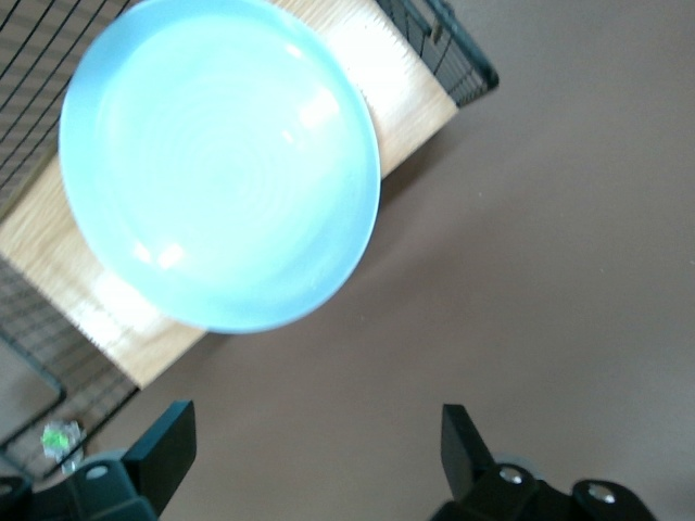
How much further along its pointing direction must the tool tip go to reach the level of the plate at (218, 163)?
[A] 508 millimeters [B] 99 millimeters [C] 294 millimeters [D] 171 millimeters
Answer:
[B]
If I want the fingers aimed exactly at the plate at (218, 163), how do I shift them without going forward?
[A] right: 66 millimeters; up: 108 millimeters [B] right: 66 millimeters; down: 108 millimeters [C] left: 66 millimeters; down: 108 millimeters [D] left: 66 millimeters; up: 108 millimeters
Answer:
[D]
